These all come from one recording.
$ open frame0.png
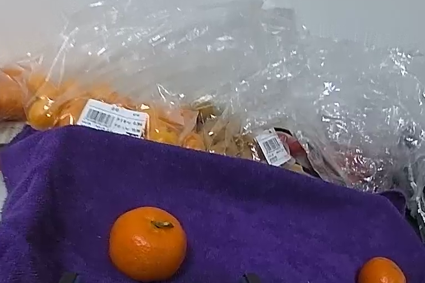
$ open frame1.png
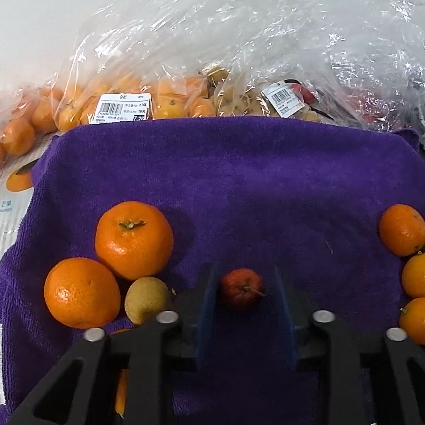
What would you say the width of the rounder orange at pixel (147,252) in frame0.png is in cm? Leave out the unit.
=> 4
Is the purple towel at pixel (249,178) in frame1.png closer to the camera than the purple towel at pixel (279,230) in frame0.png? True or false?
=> True
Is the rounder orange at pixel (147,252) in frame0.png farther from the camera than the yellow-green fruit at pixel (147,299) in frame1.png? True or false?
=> True
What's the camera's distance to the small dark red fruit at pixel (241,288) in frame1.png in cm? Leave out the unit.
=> 12
